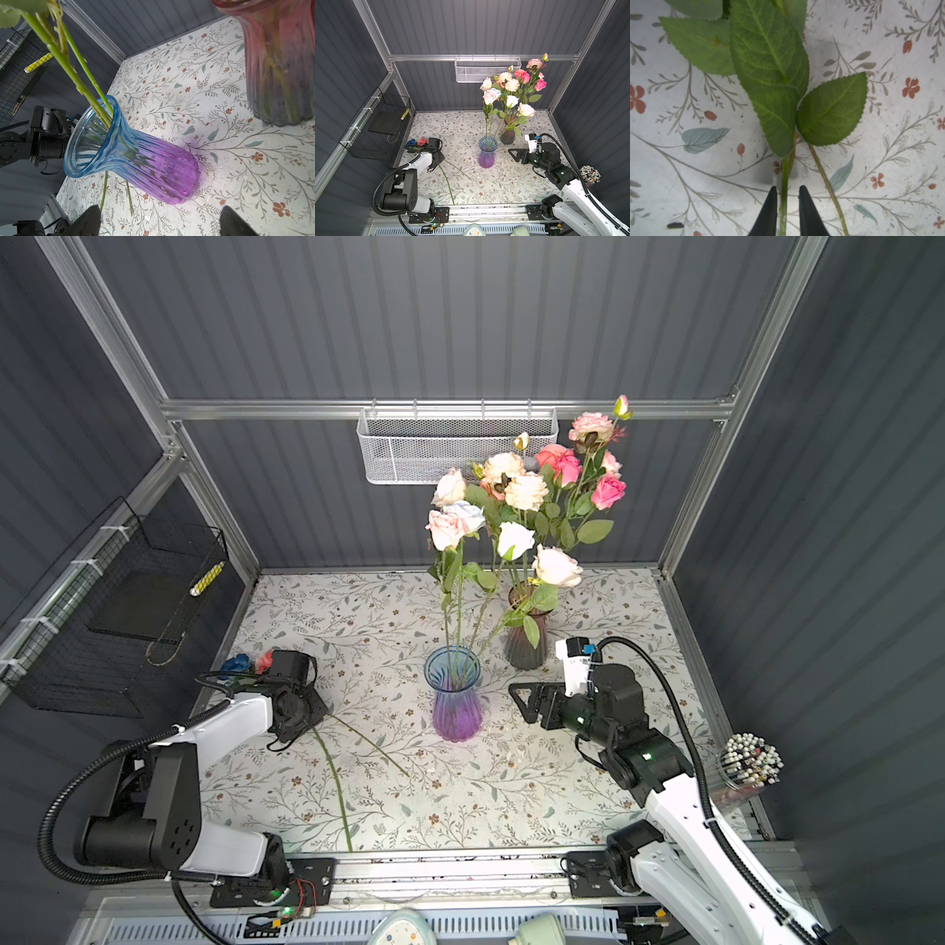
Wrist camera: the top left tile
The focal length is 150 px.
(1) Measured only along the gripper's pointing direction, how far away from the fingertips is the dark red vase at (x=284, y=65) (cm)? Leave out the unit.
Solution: 11.7
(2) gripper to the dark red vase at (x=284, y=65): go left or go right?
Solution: right
